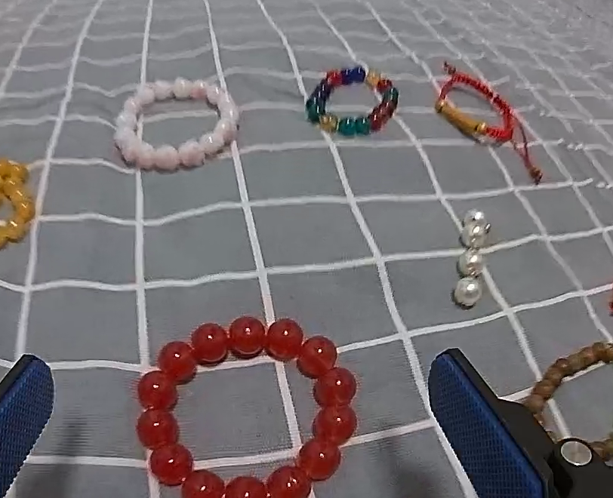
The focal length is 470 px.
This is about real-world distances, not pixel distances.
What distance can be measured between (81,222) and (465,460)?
177mm

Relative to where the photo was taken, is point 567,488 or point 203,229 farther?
point 203,229

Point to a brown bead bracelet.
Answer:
(593, 398)

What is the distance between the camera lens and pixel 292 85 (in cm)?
27.0

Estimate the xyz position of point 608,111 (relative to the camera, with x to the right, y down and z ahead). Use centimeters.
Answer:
(27.2, -11.5, 33.4)

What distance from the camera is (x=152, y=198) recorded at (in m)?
0.205

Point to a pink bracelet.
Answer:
(178, 123)

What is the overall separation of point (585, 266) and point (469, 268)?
0.076 meters

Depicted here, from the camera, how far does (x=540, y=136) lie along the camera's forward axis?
279 millimetres

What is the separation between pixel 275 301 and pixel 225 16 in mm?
267

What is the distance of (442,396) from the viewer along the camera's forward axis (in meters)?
0.108

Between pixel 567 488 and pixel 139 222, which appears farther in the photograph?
pixel 139 222

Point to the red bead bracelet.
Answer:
(246, 411)

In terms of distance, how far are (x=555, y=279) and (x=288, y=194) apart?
5.33 inches

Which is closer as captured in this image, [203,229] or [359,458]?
[359,458]

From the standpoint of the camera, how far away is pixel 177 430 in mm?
139

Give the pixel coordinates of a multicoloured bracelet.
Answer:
[352, 102]

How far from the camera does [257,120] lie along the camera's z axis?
24.4 cm

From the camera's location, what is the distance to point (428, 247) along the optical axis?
204 millimetres

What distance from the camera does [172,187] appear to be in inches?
8.28

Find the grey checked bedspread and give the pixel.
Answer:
(244, 2)

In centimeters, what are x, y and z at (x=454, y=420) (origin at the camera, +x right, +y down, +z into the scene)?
(3.6, 4.0, 10.0)
